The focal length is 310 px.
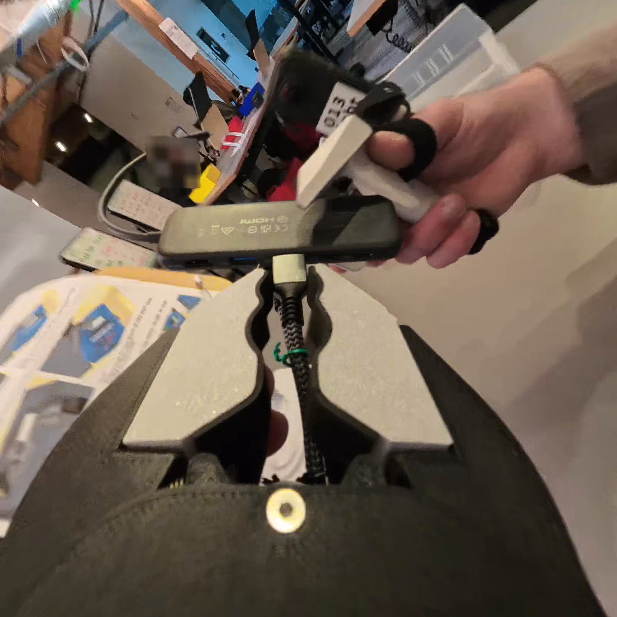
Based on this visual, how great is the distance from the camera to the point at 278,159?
341.4 cm

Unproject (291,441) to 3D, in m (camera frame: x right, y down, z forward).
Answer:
(-0.027, 0.176, 0.424)

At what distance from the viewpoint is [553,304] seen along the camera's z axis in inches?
11.46

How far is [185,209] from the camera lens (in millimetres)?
163

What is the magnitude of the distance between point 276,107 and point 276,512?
0.272 metres

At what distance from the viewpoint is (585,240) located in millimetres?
295

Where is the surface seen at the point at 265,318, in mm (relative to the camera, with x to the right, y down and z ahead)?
(-16, 3, 104)

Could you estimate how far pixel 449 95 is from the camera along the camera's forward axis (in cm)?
52.3

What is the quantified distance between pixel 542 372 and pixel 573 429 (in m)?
0.046

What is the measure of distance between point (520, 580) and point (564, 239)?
0.352m

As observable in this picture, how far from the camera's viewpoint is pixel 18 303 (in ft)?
1.601

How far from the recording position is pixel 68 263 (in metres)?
1.184

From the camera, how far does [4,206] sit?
3.464 meters

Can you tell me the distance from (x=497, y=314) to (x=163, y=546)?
13.61 inches

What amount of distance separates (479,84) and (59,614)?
0.575 metres

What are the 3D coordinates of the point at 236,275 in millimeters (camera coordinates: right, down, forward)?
(-494, -226, 1991)

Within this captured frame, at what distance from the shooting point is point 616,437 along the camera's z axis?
0.230m

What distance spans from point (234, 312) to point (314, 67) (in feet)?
0.709
